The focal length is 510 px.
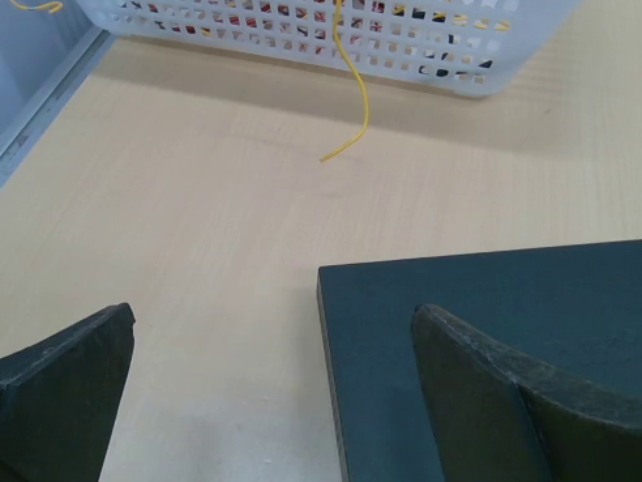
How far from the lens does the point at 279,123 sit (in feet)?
1.00

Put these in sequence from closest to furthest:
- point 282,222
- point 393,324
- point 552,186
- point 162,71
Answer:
point 393,324
point 282,222
point 552,186
point 162,71

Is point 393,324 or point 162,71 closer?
point 393,324

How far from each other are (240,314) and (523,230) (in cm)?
15.1

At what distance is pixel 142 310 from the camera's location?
23.5cm

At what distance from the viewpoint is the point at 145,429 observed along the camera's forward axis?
0.20 m

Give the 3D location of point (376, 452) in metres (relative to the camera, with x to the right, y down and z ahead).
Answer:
(0.020, 0.076, 0.181)

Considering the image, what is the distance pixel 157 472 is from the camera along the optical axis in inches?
7.71

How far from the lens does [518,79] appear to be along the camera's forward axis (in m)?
0.33

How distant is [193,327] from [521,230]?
17.2 cm

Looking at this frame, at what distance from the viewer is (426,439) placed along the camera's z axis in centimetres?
18.5

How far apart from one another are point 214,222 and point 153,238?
0.03m

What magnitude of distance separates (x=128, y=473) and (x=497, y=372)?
6.46 inches

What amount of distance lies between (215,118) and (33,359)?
231mm

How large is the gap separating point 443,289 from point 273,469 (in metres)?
0.10

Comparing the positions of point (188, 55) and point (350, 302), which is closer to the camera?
point (350, 302)

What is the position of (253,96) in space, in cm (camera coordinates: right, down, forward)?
(-4.2, -9.0, 31.8)

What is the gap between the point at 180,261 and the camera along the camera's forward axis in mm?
250

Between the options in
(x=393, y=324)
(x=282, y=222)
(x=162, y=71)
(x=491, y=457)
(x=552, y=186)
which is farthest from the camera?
(x=162, y=71)

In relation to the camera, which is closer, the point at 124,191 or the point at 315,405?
the point at 315,405

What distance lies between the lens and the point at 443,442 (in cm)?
12.4

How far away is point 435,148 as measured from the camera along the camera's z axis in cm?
29.9

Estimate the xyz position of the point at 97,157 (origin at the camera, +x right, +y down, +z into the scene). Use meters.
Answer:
(-0.128, -0.048, 0.286)
